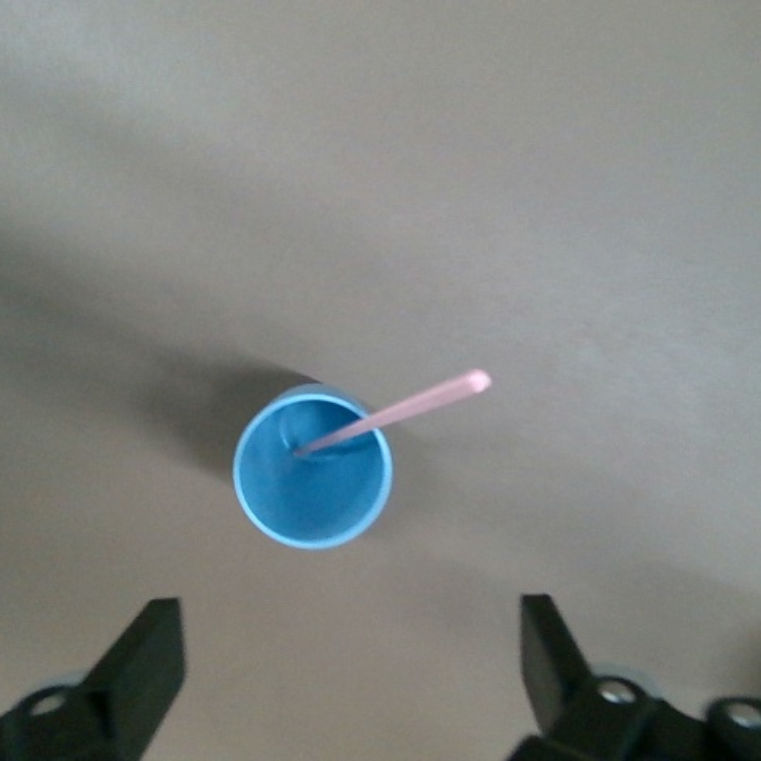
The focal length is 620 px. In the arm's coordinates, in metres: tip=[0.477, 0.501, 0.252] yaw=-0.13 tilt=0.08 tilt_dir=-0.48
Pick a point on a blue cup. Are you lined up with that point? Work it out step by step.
Blue cup: at (311, 466)
Spot straight below the gripper: (346, 422)
Gap right in the picture ≈ -0.025 m
Gap up in the picture ≈ -0.028 m
Picture right, in the arm's axes = (cos(yaw), sin(yaw)) = (cos(-0.13), sin(-0.13)) = (0.992, -0.130)
Picture up, in the arm's axes = (-sin(yaw), cos(yaw)) = (0.130, 0.992)
Move = gap right × picture right + gap up × picture up = -0.025 × (0.992, -0.130) + (-0.028) × (0.130, 0.992) = (-0.028, -0.025) m
Goal = tip + move = (0.477, 0.501) + (-0.028, -0.025) = (0.449, 0.476) m
Length of the move = √((-0.028)² + (-0.025)²) = 0.038 m
Lined up (within 0.02 m)? 0.038 ≥ 0.02, so no
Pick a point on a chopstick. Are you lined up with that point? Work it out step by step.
Chopstick: at (393, 413)
Spot straight below the gripper: (346, 422)
Gap right in the picture ≈ 0.023 m
Gap up in the picture ≈ 0.023 m
Picture right, in the arm's axes = (cos(yaw), sin(yaw)) = (cos(-0.13), sin(-0.13)) = (0.992, -0.130)
Picture up, in the arm's axes = (-sin(yaw), cos(yaw)) = (0.130, 0.992)
Move = gap right × picture right + gap up × picture up = 0.023 × (0.992, -0.130) + 0.023 × (0.130, 0.992) = (0.026, 0.020) m
Goal = tip + move = (0.477, 0.501) + (0.026, 0.020) = (0.503, 0.521) m
Length of the move = √(0.026² + 0.020²) = 0.033 m
Lined up (within 0.02 m)? 0.033 ≥ 0.02, so no
